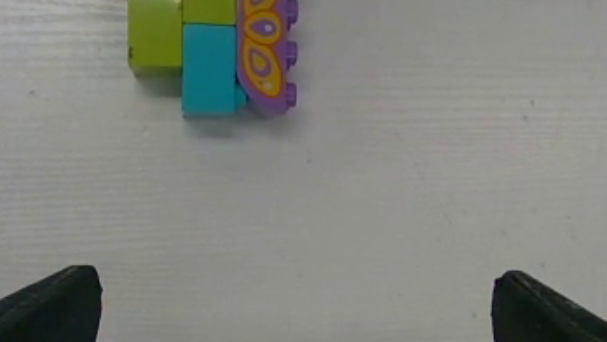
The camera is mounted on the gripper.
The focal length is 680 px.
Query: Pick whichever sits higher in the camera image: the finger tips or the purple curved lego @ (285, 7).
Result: the purple curved lego @ (285, 7)
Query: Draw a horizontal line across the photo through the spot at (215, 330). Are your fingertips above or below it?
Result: above
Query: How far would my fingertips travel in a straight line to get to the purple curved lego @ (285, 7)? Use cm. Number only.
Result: 13.5
